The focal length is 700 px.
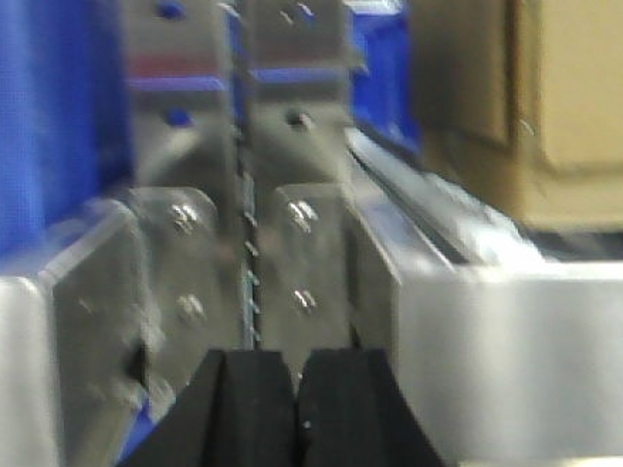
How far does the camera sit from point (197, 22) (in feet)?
0.999

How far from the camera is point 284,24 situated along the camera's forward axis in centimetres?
31.8

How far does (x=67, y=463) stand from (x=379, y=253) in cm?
13.0

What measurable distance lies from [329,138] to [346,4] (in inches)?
2.47

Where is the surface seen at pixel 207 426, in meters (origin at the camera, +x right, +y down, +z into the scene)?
(-0.013, 0.024, 0.087)

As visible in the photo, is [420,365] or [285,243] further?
[285,243]

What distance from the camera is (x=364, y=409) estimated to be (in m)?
0.091

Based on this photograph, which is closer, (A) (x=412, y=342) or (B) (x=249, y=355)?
(B) (x=249, y=355)

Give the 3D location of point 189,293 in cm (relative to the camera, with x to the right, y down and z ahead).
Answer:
(-6.0, 2.9, 34.5)

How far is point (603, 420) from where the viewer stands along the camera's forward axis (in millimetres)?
231

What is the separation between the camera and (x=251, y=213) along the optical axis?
0.348 m

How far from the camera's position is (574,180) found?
1.083 ft

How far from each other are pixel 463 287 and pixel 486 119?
0.154 metres

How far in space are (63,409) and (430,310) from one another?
0.122 metres

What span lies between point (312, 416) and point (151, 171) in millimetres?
258

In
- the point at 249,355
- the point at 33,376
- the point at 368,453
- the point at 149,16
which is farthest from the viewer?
the point at 149,16

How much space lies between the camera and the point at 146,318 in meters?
0.345

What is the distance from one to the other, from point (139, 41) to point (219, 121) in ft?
0.165

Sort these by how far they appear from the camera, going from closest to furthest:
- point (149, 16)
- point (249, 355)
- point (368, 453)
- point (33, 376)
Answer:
point (368, 453), point (249, 355), point (33, 376), point (149, 16)

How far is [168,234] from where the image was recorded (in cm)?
33.5

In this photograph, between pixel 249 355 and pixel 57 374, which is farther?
pixel 57 374

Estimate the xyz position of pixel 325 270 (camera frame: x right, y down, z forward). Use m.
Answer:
(0.007, 0.018, 0.348)

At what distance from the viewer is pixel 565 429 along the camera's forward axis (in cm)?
22.9
